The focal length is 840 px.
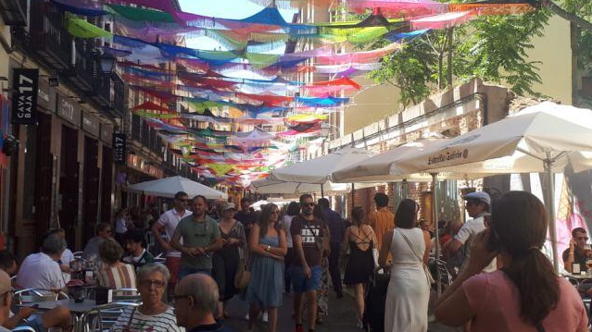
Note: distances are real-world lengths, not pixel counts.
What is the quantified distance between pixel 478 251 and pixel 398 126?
22626 mm

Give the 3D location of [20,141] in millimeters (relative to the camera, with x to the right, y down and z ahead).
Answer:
(-5194, -472, 15701)

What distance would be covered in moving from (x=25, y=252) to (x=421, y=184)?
1118 centimetres

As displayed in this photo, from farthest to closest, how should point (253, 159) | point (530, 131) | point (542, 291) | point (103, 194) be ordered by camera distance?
1. point (253, 159)
2. point (103, 194)
3. point (530, 131)
4. point (542, 291)

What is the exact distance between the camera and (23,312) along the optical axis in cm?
609

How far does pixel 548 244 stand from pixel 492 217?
1350 centimetres

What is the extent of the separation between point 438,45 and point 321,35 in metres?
10.8

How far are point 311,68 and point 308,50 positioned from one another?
1554 mm

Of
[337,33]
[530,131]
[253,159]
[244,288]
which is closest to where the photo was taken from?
[530,131]

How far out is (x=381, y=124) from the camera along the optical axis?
2840 cm

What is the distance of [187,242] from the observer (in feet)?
34.5

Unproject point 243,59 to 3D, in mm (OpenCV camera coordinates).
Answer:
(-991, -1998, 15650)

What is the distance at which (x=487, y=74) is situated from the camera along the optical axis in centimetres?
2132

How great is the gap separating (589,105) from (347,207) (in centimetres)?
1475

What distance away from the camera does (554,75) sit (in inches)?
1313

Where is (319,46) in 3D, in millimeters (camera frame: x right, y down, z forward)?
(408, -2112, 14769)

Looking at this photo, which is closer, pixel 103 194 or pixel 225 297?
pixel 225 297

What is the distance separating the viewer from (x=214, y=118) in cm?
2347

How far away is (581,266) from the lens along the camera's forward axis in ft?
33.1

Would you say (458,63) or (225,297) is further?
(458,63)

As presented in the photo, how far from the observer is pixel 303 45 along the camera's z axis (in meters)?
14.2

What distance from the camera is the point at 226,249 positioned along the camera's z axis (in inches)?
439

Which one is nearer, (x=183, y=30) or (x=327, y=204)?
(x=183, y=30)
